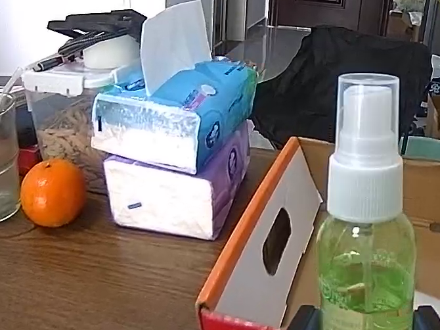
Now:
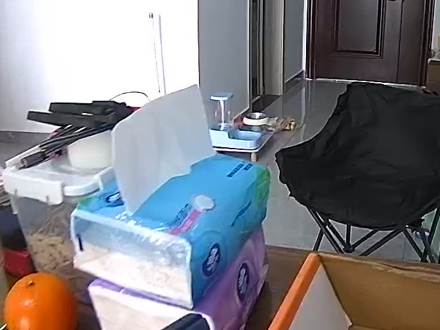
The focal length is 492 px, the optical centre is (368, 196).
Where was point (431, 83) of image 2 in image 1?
[392, 34]
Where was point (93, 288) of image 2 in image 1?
[108, 163]
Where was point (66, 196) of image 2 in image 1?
[85, 88]
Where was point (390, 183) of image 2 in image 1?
hidden
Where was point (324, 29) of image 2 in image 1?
out of view
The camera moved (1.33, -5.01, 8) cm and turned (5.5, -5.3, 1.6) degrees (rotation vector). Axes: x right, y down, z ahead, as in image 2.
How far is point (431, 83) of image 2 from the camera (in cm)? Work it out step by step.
Same point in image 1: (392, 34)
Lens distortion: too large to triangulate
Depth by eye ~ 417.2 cm
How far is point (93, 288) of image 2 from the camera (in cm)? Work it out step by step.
Same point in image 1: (108, 163)
Lens distortion: too large to triangulate
Depth by eye ~ 30.0 cm
